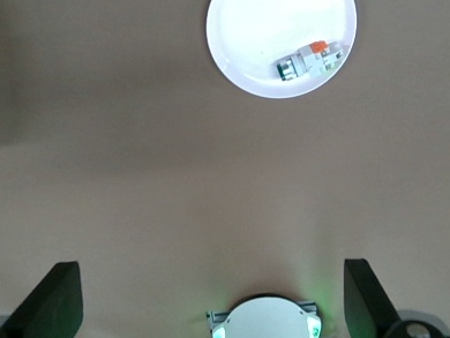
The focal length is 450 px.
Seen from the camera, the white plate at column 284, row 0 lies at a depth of 55 cm.
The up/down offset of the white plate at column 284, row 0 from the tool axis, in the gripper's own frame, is 14 cm up.
